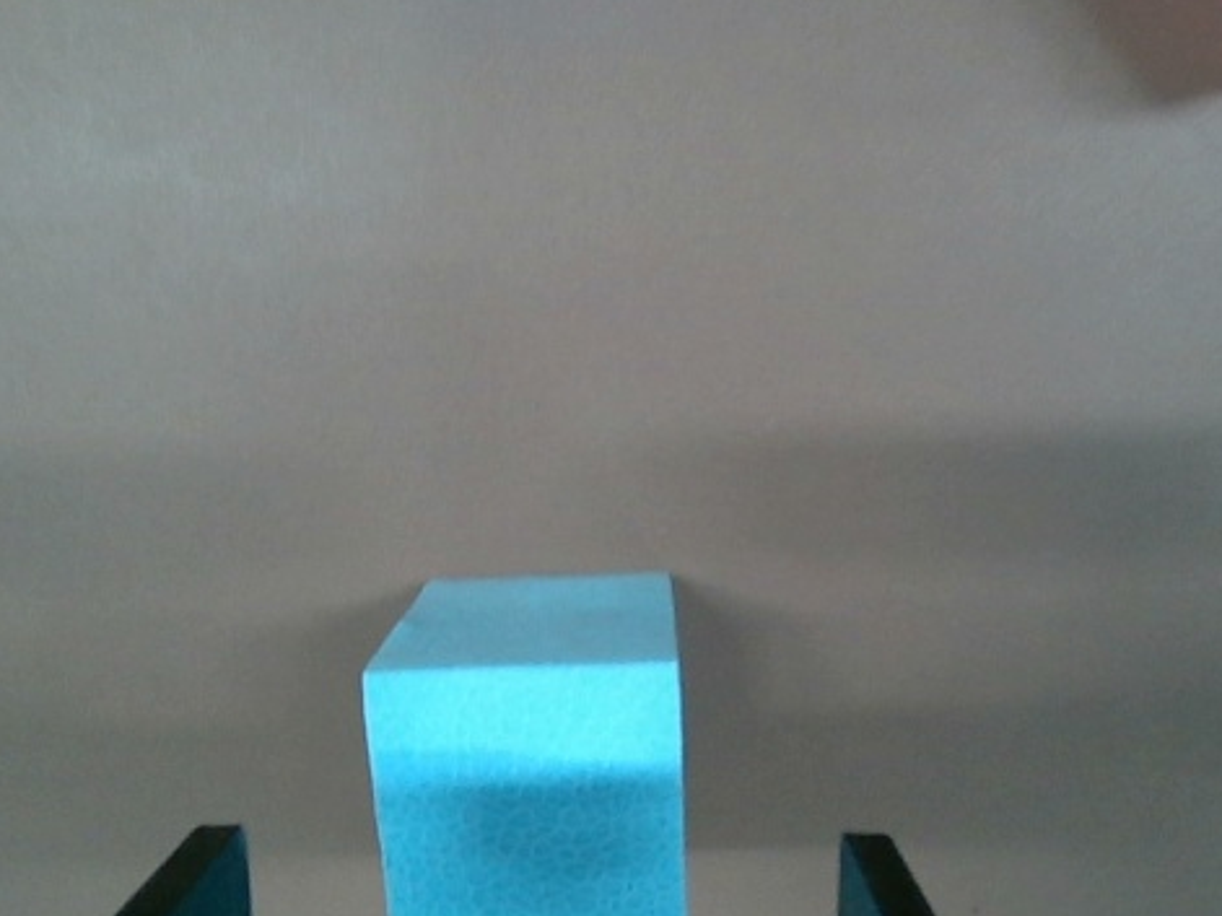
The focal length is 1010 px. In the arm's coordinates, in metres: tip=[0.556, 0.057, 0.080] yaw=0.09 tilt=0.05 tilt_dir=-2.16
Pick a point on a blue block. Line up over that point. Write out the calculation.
Blue block: at (522, 699)
Where the gripper would land: (563, 794)
Offset right in the picture ≈ -0.007 m
Offset up in the picture ≈ 0.019 m
Picture right, in the arm's axes = (cos(yaw), sin(yaw)) = (cos(0.09), sin(0.09)) = (0.996, 0.090)
Picture up, in the arm's axes = (-sin(yaw), cos(yaw)) = (-0.090, 0.996)
Move = offset right × picture right + offset up × picture up = -0.007 × (0.996, 0.090) + 0.019 × (-0.090, 0.996) = (-0.009, 0.018) m
Goal = tip + move = (0.556, 0.057) + (-0.009, 0.018) = (0.547, 0.075) m
Length of the move = √((-0.009)² + 0.018²) = 0.02012 m
Lined up to begin with (within 0.02 m)? 0.02012 ≥ 0.02, so no
